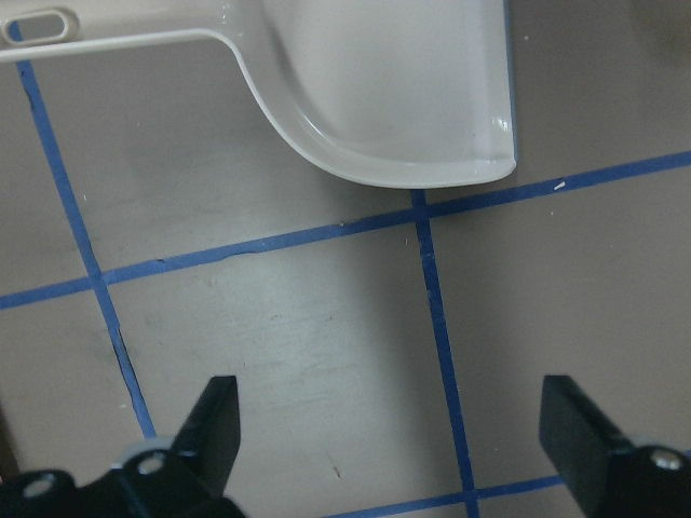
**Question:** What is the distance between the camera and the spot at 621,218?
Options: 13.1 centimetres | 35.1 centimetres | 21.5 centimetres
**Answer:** 35.1 centimetres

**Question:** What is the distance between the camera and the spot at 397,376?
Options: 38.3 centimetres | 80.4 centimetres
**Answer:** 38.3 centimetres

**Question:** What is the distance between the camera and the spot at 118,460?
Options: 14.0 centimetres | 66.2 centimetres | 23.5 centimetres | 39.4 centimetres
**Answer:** 39.4 centimetres

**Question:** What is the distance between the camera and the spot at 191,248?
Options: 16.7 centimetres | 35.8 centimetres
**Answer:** 35.8 centimetres

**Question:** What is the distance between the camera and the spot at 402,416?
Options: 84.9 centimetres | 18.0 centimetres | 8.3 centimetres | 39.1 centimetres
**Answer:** 39.1 centimetres

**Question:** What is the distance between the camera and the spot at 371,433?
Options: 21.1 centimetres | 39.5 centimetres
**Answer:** 39.5 centimetres

